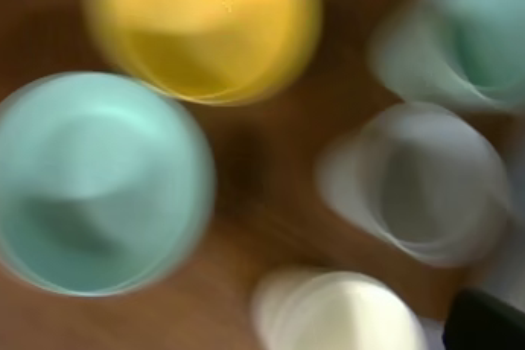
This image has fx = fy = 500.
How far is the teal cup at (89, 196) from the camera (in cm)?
28.4
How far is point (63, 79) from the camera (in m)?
0.291
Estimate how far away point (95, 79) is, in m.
0.293
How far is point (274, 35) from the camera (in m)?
0.313
